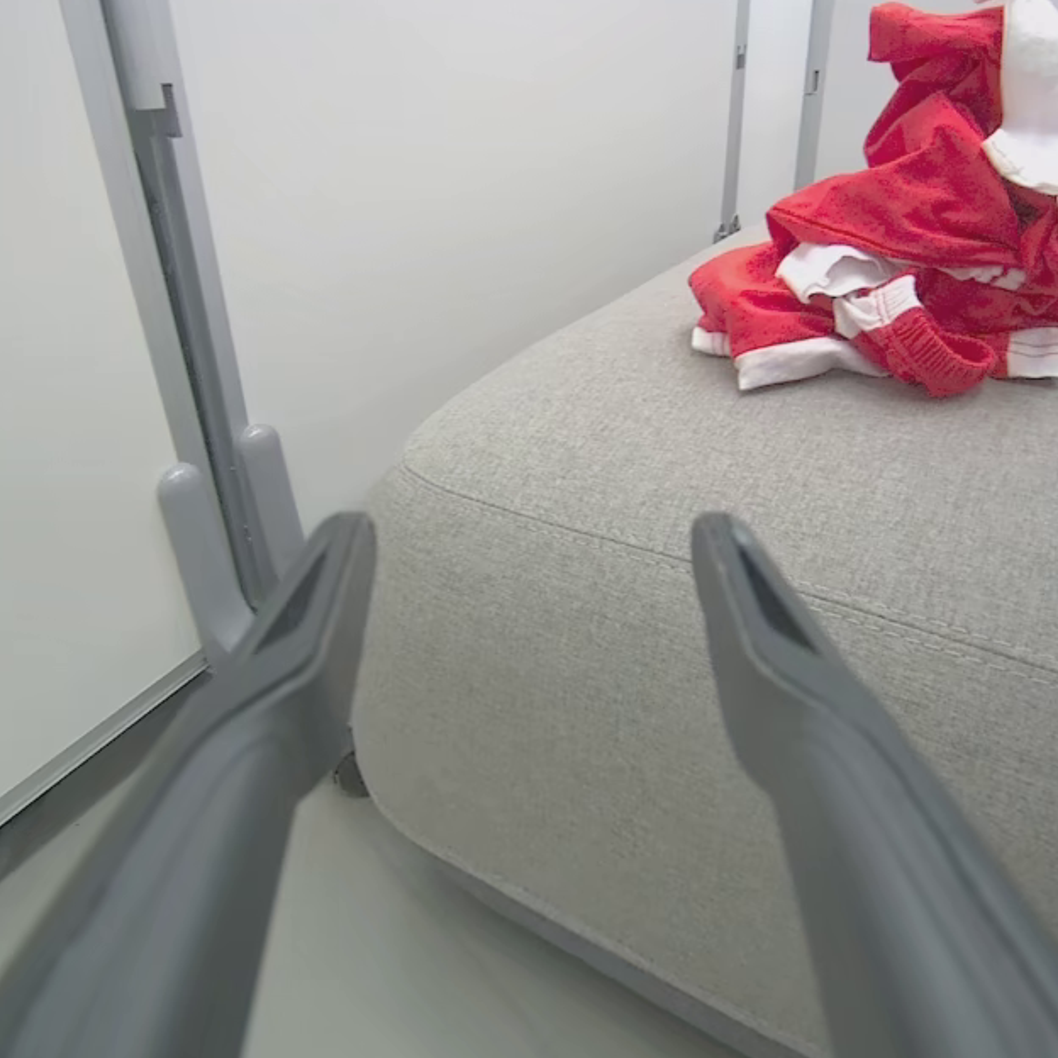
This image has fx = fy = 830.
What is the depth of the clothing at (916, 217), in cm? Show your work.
Real size ≈ 17.7 cm
Opposite edges: (897, 4), (932, 392)
Size in pixels = sqrt((932 - 897)^2 + (392 - 4)^2) = 390 px
Distance = focal length * real size / size in pixels = 830 * 17.7 / 390 = 37.7 cm
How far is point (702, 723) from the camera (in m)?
0.32
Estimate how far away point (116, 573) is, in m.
0.60
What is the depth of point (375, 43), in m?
0.70
